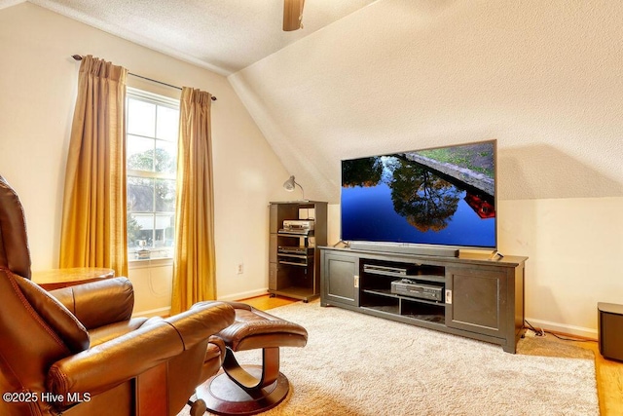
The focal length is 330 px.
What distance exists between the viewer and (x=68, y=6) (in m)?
2.56

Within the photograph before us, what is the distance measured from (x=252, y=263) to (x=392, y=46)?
2745 mm

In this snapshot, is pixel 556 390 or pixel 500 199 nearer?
pixel 556 390

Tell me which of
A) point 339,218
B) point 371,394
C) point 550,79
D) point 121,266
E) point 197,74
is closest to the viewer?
point 371,394

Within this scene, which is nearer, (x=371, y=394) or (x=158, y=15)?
(x=371, y=394)

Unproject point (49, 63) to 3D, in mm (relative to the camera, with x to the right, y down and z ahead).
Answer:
(-2043, -1122, 2596)

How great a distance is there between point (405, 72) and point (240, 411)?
2664 millimetres

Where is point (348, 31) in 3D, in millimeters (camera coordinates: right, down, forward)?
(295, -1423, 2691)

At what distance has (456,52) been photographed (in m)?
2.48

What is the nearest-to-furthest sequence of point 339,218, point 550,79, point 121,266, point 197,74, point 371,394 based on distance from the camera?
point 371,394
point 550,79
point 121,266
point 197,74
point 339,218

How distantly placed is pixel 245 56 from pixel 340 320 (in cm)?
271

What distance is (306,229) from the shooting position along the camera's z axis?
12.7 feet

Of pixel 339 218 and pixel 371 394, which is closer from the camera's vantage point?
pixel 371 394

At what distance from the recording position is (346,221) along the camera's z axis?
3.57 m

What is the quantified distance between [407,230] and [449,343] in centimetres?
100

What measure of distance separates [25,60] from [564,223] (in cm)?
445

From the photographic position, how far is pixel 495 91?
8.36 feet

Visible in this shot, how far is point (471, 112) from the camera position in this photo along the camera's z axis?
9.10 feet

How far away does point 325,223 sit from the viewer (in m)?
4.07

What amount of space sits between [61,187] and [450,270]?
3.17 metres

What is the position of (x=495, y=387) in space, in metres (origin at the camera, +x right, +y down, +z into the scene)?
(1.05, 1.02, 1.90)

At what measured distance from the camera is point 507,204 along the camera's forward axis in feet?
10.1

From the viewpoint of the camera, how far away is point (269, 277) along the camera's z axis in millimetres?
4152
